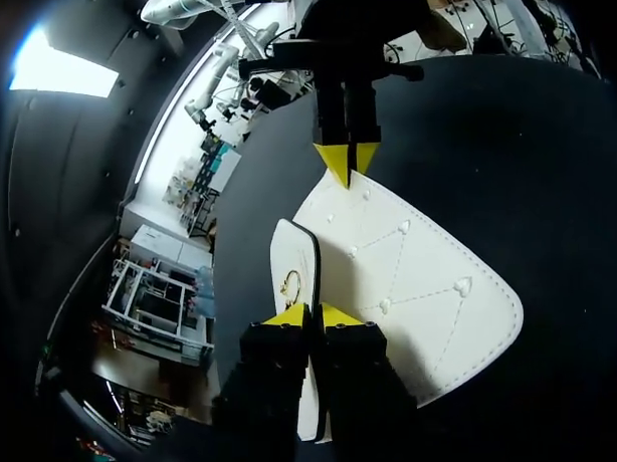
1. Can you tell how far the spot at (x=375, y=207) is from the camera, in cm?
approximately 13.9 cm
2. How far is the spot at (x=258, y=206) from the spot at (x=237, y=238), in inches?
approximately 4.8 in
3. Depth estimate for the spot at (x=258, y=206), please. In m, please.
approximately 0.536 m
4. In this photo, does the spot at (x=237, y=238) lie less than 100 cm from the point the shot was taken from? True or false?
true
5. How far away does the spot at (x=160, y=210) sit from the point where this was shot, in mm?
approximately 4725 mm
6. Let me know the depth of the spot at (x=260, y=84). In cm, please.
approximately 373.6 cm
